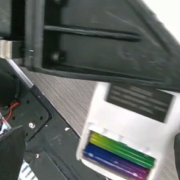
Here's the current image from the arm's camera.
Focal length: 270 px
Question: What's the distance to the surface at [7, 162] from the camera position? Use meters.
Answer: Approximately 0.125 meters.

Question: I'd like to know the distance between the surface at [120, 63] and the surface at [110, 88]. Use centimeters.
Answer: ~2.1 centimeters

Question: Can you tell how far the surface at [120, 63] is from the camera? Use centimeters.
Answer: Depth: 13.8 centimeters.

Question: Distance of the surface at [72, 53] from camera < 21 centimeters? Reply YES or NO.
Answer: YES.

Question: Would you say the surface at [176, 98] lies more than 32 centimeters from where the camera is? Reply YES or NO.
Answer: NO.

